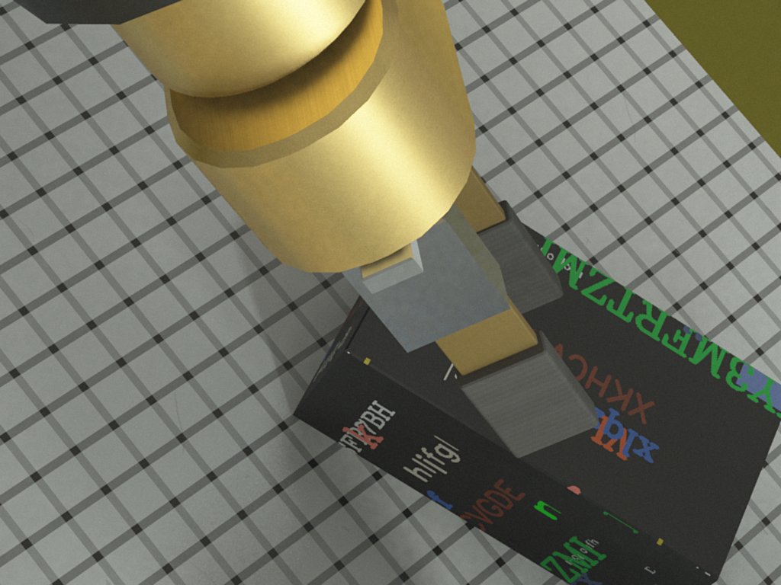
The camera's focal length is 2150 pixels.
<question>Which lies at the greater depth: pixel (246, 196) or the box at (589, 485)?</question>
<answer>The box at (589, 485).</answer>
<question>So how far away from us is pixel (234, 222) in this picture?</question>
<answer>Approximately 85.8 cm.</answer>
<question>Pixel (559, 519) and the box at (589, 485): distance?</question>
<answer>Approximately 2.3 cm.</answer>
